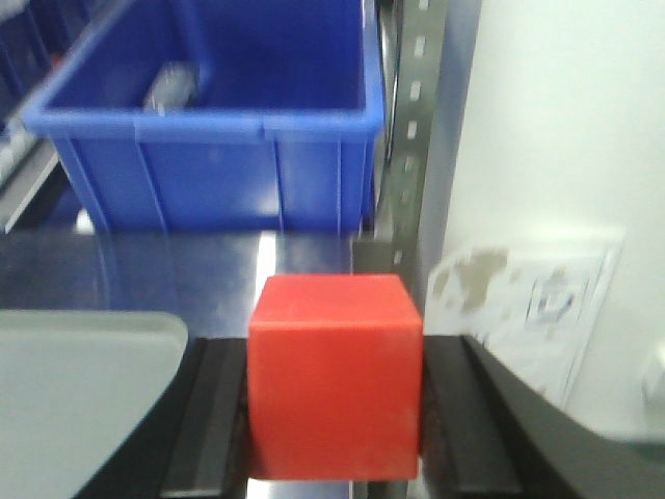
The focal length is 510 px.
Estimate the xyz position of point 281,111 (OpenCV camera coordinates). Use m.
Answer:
(-0.080, -0.188, 0.796)

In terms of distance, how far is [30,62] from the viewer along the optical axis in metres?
0.83

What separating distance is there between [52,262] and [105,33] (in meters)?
0.29

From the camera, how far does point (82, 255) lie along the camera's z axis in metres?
0.54

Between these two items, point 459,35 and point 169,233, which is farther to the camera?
point 459,35

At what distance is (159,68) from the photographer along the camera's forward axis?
0.78 meters

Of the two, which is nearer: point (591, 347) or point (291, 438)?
point (291, 438)

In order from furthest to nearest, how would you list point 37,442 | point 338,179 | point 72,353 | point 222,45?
point 222,45 > point 338,179 > point 72,353 > point 37,442

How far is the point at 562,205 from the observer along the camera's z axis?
2.492 ft

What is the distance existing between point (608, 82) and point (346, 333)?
690 millimetres

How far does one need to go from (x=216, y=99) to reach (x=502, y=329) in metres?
0.60

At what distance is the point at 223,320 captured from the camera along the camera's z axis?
0.46m

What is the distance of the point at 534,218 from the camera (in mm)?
773

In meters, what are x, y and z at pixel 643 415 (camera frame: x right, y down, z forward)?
(0.604, 0.355, 1.009)

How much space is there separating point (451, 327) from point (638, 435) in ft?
1.67

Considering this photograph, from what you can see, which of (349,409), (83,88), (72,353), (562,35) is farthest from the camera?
(562,35)

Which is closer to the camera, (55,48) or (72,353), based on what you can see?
(72,353)

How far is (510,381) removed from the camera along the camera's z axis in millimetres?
95

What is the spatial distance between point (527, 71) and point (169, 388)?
2.193 feet

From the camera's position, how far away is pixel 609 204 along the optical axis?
29.72 inches

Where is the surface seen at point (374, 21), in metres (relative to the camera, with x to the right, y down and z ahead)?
(0.053, -0.270, 0.659)

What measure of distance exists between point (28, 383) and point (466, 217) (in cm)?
59.2

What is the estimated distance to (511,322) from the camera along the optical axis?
2.838 feet
